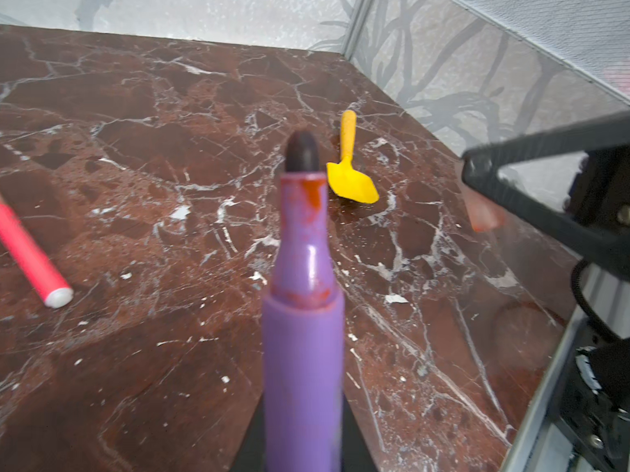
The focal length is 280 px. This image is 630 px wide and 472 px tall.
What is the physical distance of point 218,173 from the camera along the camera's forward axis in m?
0.327

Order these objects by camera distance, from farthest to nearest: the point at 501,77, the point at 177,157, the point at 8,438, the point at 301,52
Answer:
the point at 301,52, the point at 501,77, the point at 177,157, the point at 8,438

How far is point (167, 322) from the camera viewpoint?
0.698 ft

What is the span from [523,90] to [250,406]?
2.267 feet

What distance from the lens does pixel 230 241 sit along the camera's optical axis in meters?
0.277

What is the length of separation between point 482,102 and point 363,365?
1.995 ft

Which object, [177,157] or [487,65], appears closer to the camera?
[177,157]

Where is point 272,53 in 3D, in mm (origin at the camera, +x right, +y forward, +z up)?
(-92, 588, 363)

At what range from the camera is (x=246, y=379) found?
0.685ft

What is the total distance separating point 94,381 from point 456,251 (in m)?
0.413

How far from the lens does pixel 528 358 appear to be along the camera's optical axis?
1.053 ft

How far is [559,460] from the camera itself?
0.851 feet

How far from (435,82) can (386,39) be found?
0.576 ft

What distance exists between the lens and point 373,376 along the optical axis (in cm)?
24.5

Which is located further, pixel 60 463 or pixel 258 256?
pixel 258 256

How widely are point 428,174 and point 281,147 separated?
27.2 cm

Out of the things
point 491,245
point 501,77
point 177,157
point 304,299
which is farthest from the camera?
point 501,77

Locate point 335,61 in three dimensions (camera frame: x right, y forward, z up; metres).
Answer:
(0.051, 0.692, 0.406)

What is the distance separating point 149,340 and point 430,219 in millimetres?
380

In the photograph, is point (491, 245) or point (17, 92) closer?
point (17, 92)

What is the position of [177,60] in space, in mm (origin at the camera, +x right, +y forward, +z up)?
(-226, 447, 270)

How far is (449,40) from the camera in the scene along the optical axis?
61.9cm

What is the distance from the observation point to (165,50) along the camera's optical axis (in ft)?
1.487
